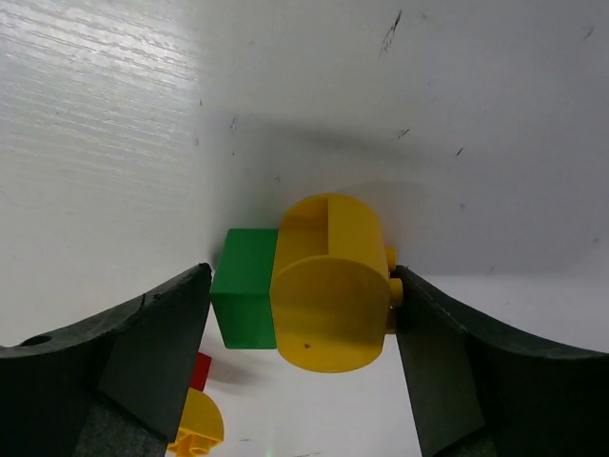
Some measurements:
Which is nearer in depth, the small green brick @ (245, 288) or pixel (492, 24)?
=> Pixel (492, 24).
Check: the yellow half-disc @ (331, 289) nearer than 50 mm to camera? True or false?
=> False.
For this image, is the camera closer to pixel (280, 385) or not, when compared with pixel (254, 82)? True or false?
=> False.
What distance is pixel (344, 164) from the camera at? (Unit: millimeters)
=> 121 mm.
Please report the distance between the lens and pixel (524, 109). (Unit: millimeters)
=> 107 mm.
Along the viewing direction, how far away is pixel (296, 112)? (Unit: millimeters)
=> 110 mm.
